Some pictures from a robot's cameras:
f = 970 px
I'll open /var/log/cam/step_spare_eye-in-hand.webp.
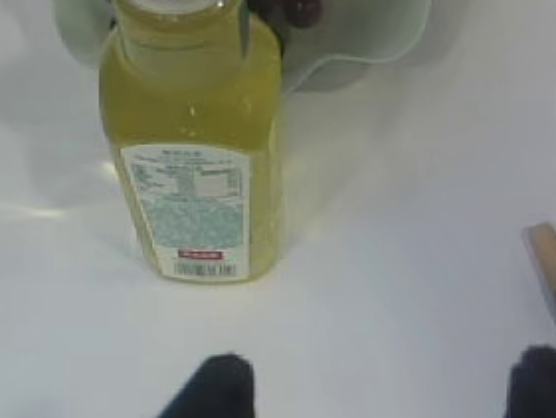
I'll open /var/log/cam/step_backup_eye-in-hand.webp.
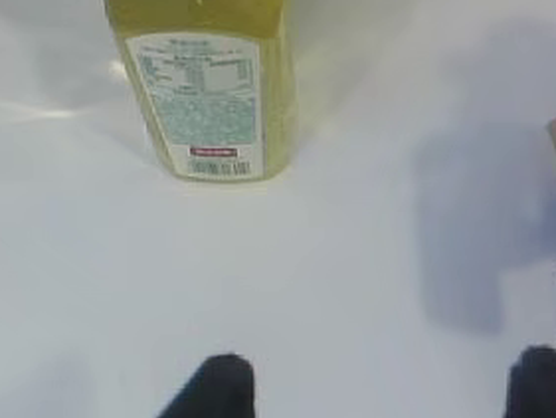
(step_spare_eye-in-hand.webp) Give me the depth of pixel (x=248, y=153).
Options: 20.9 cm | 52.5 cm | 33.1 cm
33.1 cm
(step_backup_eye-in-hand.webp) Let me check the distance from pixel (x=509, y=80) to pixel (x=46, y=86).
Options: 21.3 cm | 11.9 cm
21.3 cm
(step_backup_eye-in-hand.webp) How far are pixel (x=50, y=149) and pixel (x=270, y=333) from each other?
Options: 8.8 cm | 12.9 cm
12.9 cm
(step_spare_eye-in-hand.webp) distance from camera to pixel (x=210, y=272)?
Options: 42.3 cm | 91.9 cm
42.3 cm
